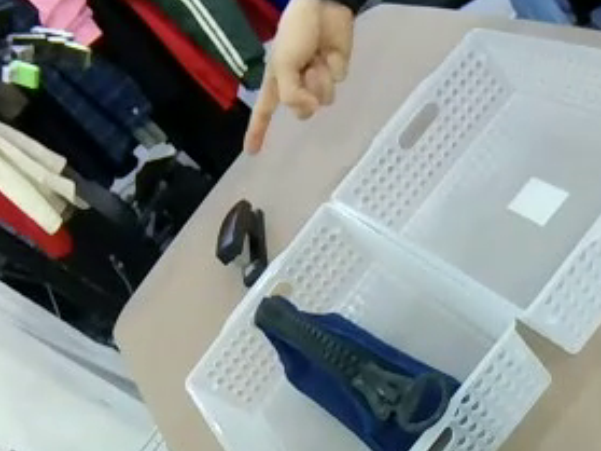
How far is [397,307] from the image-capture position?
66.9 cm

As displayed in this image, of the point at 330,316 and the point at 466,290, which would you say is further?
the point at 330,316

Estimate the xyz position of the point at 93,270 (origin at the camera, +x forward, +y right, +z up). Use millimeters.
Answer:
(2855, -773, -150)

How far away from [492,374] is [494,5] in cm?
221.3

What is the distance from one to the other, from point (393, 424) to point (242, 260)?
395 mm

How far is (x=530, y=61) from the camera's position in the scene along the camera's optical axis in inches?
26.22

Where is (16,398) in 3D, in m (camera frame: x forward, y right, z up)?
(2.023, -0.792, -0.442)

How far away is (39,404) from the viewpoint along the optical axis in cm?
206.4

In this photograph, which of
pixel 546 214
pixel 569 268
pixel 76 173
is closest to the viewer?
pixel 569 268

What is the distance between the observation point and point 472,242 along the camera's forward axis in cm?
65.2

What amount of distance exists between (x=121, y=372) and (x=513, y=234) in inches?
83.10

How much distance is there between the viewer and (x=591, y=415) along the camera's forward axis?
468 mm

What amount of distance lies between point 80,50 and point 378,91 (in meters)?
0.365

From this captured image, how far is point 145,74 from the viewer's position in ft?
6.649

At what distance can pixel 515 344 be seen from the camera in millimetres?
468

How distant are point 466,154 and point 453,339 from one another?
0.665 feet

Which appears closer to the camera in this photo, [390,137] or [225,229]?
[390,137]

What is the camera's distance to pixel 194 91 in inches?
81.99

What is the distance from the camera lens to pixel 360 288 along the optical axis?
72.2 cm

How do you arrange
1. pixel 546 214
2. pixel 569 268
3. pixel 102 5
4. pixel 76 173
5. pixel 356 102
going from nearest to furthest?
pixel 569 268, pixel 546 214, pixel 356 102, pixel 102 5, pixel 76 173

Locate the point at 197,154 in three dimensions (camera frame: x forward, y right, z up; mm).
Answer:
(2282, -304, 211)

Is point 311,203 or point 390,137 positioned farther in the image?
point 311,203

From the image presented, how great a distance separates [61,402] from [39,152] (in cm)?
68.5
